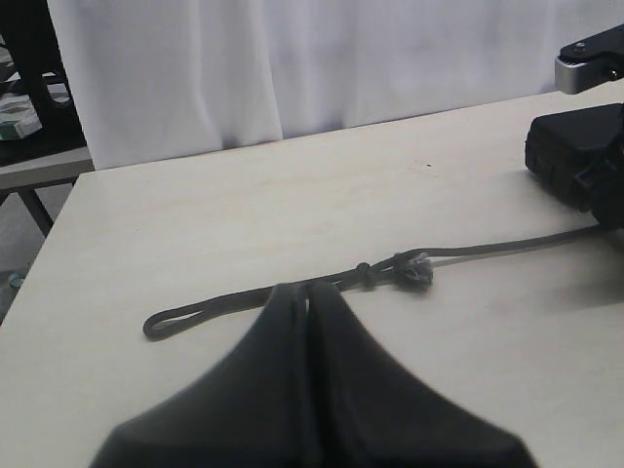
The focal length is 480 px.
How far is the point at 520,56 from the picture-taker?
696mm

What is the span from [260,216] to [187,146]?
0.200 m

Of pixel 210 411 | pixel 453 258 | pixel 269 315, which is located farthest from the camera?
pixel 453 258

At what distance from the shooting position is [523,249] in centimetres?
43.2

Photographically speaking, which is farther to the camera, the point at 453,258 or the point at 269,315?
the point at 453,258

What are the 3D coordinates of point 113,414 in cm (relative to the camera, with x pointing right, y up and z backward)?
(-13.4, -13.8, -33.1)

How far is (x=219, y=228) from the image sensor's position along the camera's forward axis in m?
0.517

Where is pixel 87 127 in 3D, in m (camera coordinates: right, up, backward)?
(-0.283, 0.108, -0.615)

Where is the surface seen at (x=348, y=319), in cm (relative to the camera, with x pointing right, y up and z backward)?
(0.8, -2.1, -9.6)

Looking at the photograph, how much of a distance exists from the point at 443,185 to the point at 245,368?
19.46 inches

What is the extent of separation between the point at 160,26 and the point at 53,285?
0.312 m

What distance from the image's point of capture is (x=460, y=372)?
0.330 m

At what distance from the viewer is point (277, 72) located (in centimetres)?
63.6

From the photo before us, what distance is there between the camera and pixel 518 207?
0.489m

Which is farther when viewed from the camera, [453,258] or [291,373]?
[453,258]

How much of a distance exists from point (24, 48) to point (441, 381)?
2.186ft

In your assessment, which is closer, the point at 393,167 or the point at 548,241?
the point at 548,241

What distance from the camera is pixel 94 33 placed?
21.83 inches

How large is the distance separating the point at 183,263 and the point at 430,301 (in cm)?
23.6

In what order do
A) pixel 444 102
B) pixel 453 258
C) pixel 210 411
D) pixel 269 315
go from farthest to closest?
pixel 444 102
pixel 453 258
pixel 269 315
pixel 210 411

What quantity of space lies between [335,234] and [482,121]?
1.070ft

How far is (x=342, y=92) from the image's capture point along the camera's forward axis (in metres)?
0.674

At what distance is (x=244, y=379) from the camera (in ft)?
0.238
